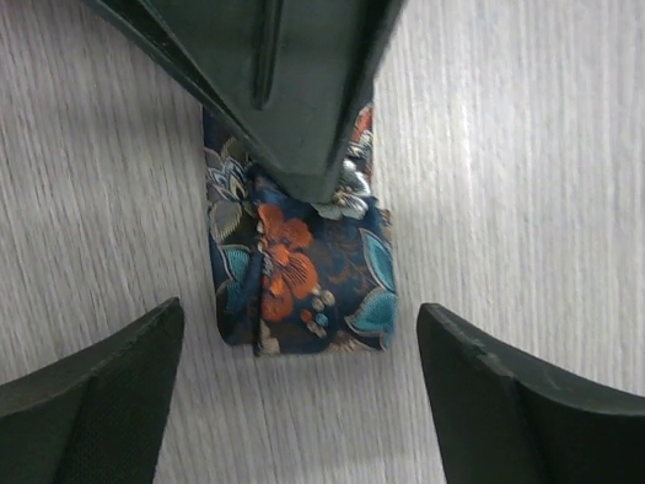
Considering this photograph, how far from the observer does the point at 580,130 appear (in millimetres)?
160

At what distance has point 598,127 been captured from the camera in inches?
6.29

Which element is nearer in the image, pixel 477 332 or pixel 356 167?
pixel 477 332

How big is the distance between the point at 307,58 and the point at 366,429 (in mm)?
129

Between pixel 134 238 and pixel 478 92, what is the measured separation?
121mm

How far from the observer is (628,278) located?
17.0 cm

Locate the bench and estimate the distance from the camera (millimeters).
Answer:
(560, 139), 160 millimeters

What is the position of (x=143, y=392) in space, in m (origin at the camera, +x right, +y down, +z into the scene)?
(-0.041, 0.035, 0.109)

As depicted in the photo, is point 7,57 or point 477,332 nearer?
point 477,332

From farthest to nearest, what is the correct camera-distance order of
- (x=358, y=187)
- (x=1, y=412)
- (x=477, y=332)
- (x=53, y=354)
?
(x=53, y=354) > (x=358, y=187) > (x=477, y=332) > (x=1, y=412)

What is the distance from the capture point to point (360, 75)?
0.10 meters

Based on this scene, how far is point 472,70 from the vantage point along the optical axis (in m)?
0.15

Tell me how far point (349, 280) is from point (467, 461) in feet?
0.18

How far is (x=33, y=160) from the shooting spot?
0.15 m

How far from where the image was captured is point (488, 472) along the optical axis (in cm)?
9.4

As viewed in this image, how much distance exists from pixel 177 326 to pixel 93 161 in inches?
2.35

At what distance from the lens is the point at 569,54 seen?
0.15 m

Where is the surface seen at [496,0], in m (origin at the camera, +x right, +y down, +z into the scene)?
(0.054, -0.075, 0.151)
